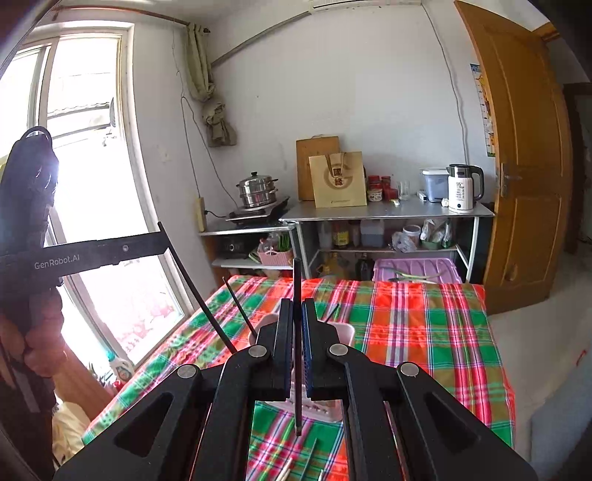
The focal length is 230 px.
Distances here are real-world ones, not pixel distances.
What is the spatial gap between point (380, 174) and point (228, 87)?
1.358 meters

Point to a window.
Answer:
[92,148]

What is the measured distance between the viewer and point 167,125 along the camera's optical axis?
1168 mm

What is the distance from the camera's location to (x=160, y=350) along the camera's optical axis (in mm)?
470

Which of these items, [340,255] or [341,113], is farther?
[340,255]

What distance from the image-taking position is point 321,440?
0.819 feet

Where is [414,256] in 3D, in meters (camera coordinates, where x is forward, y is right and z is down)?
(1.362, 0.796, 0.053)

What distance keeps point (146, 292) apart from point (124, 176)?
148.0 cm

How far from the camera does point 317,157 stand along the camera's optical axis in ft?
4.004

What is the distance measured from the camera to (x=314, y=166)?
4.109ft

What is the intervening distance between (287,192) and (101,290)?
2115 millimetres

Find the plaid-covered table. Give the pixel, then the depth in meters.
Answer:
[425, 333], 0.397 meters

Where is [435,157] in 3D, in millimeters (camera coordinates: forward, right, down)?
(1199, 924, -597)

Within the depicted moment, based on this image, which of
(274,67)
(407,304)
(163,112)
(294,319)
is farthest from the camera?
(274,67)

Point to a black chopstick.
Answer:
[240,307]

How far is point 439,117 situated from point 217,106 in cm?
158.3

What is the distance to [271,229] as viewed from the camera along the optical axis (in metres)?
1.274

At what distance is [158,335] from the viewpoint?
1458 millimetres

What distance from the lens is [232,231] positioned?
4.547 ft
